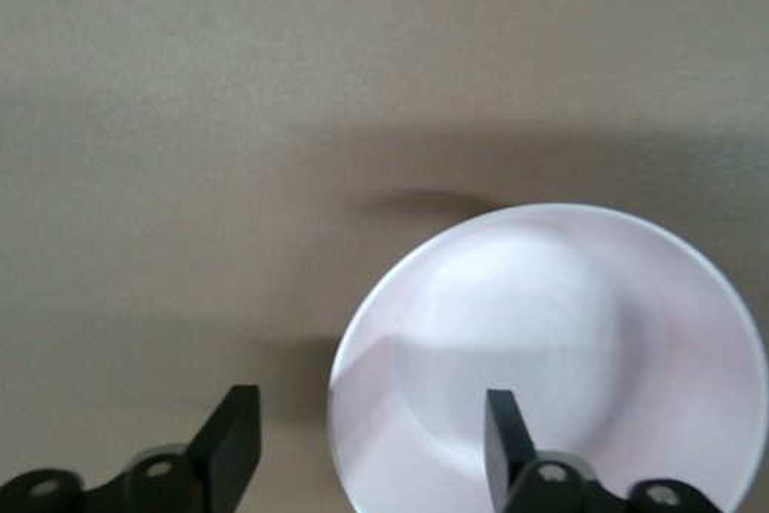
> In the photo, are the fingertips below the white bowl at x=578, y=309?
yes
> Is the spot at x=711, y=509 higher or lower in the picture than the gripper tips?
lower
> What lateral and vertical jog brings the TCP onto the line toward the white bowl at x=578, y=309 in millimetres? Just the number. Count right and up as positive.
+69, +29
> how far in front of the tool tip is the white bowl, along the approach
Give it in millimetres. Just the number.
35
